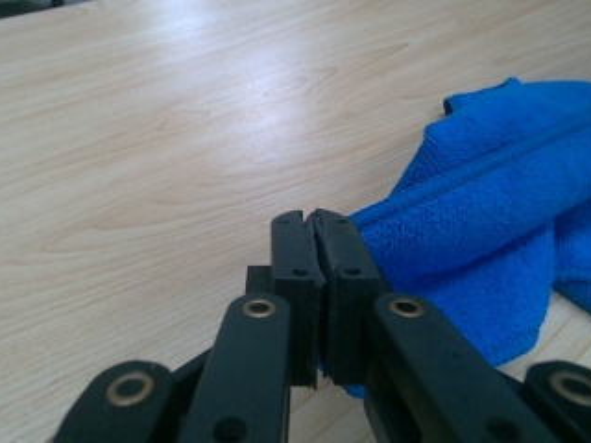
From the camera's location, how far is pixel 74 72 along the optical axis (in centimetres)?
25.2

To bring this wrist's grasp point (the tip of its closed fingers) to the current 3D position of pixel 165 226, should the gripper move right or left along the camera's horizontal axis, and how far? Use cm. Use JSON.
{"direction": "left", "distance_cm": 6.1}

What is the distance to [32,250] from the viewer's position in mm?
165

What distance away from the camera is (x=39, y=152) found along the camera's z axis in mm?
203

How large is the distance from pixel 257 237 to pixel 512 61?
249 millimetres

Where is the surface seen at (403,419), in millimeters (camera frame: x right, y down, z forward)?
(18, 33, 67)

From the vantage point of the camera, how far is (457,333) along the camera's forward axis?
0.066m

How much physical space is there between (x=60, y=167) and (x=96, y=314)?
3.61 inches

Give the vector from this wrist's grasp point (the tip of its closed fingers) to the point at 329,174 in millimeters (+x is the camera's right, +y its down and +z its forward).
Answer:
(16, -32, 98)

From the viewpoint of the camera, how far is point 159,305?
6.12 inches

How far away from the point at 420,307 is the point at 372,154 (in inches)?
6.41

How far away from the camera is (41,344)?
0.462ft

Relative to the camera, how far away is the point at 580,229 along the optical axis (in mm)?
185

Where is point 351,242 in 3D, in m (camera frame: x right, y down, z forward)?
(0.013, 0.005, 0.094)

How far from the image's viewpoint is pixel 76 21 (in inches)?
11.65

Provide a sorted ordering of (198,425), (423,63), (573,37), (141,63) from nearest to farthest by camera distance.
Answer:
(198,425) < (141,63) < (423,63) < (573,37)

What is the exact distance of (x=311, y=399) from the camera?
13.9cm

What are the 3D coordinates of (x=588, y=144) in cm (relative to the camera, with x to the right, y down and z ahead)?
(11.2, -2.9, 16.0)

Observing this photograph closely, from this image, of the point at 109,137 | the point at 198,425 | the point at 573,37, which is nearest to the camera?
the point at 198,425

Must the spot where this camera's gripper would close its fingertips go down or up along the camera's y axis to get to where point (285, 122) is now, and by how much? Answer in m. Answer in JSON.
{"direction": "up", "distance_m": 0.066}

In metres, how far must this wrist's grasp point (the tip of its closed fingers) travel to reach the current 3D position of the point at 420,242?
0.039

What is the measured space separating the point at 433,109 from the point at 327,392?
190mm

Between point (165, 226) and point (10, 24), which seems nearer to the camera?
point (165, 226)

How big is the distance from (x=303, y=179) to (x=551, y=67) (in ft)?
0.739

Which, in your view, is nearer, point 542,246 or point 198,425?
point 198,425

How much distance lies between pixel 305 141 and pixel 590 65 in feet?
0.783

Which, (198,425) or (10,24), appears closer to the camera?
(198,425)
